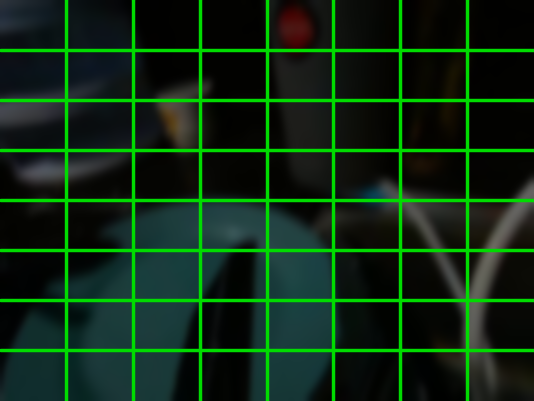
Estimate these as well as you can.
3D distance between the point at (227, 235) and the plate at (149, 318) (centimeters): 9
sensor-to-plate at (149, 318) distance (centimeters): 23
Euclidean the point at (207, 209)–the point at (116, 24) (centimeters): 33
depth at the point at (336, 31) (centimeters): 26
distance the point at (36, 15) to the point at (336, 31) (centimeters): 34
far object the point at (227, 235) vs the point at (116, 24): point at (116, 24)
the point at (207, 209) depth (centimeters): 30
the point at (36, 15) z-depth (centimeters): 38
